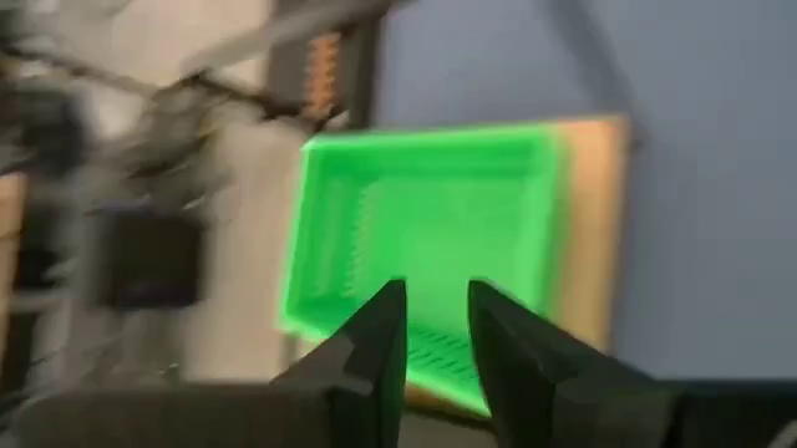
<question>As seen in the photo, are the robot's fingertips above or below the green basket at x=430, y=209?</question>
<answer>The robot's fingertips appear below the green basket at x=430, y=209 in the photo.</answer>
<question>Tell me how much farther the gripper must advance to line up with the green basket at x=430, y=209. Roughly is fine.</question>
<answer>15 centimetres.</answer>
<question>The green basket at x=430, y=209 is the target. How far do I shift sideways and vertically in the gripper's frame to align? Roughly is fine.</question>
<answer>Right by 1 centimetre, then down by 2 centimetres.</answer>
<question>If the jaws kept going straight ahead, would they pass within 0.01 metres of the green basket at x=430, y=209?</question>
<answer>No.</answer>
